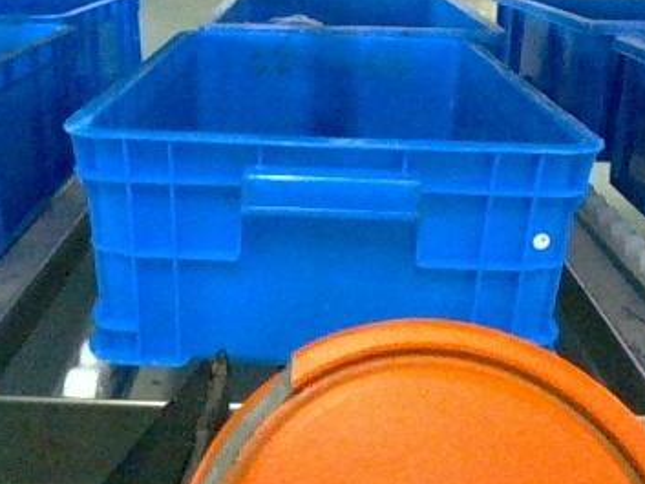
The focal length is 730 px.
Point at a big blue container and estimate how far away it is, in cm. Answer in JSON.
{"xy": [295, 187], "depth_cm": 41.5}
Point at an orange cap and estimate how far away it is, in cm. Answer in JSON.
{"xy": [433, 479], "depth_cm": 6.3}
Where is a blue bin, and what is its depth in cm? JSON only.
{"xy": [563, 33], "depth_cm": 92.6}
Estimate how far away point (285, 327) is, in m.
0.477
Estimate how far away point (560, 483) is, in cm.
6.5
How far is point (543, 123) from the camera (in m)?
0.512
